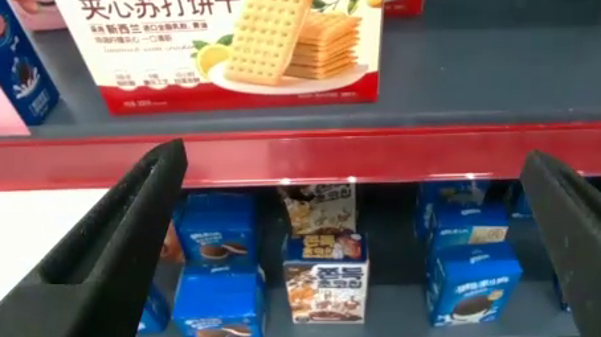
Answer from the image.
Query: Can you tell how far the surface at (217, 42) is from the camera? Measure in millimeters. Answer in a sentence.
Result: The surface at (217, 42) sits 289 mm from the camera.
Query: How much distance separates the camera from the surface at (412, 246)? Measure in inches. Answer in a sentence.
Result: From where the picture was taken, the surface at (412, 246) is about 29.9 in away.
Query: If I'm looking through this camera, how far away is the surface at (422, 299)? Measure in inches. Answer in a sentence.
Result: The camera is separated from the surface at (422, 299) by 27.3 in.
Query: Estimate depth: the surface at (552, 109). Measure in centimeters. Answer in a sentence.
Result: Looking through the camera, the surface at (552, 109) is about 30.3 cm away.
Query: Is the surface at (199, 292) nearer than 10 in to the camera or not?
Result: No.
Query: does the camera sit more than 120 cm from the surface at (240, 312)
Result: No.
